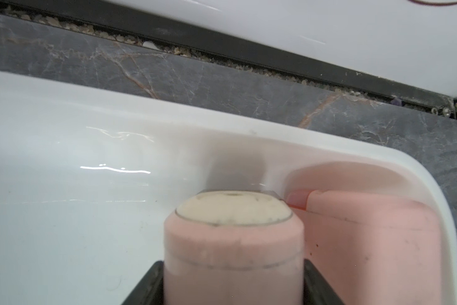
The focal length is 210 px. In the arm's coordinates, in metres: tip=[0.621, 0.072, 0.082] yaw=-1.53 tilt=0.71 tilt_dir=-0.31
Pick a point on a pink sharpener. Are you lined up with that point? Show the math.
Pink sharpener: at (233, 240)
Spot straight below the gripper: (232, 271)
Error right in the image ≈ -0.009 m
Error up in the image ≈ 0.018 m
Image right, in the arm's axes = (cos(yaw), sin(yaw)) = (cos(-1.53), sin(-1.53)) = (0.041, -0.999)
Image up, in the arm's axes = (-sin(yaw), cos(yaw)) = (0.999, 0.041)
Move = error right * image right + error up * image up = -0.009 * (0.041, -0.999) + 0.018 * (0.999, 0.041) = (0.018, 0.010) m
Goal = tip + move = (0.621, 0.072) + (0.018, 0.010) = (0.639, 0.082) m
Length of the move = sqrt(0.018^2 + 0.010^2) = 0.021 m
Lined up (within 0.02 m)? 0.021 >= 0.02, so no
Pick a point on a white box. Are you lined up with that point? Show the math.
White box: at (294, 140)
Spot straight below the gripper: (232, 271)
Error right in the image ≈ 0.028 m
Error up in the image ≈ 0.057 m
Image right, in the arm's axes = (cos(yaw), sin(yaw)) = (cos(-1.53), sin(-1.53)) = (0.041, -0.999)
Image up, in the arm's axes = (-sin(yaw), cos(yaw)) = (0.999, 0.041)
Move = error right * image right + error up * image up = 0.028 * (0.041, -0.999) + 0.057 * (0.999, 0.041) = (0.058, -0.026) m
Goal = tip + move = (0.621, 0.072) + (0.058, -0.026) = (0.679, 0.046) m
Length of the move = sqrt(0.058^2 + (-0.026)^2) = 0.064 m
Lined up (within 0.02 m)? 0.064 >= 0.02, so no
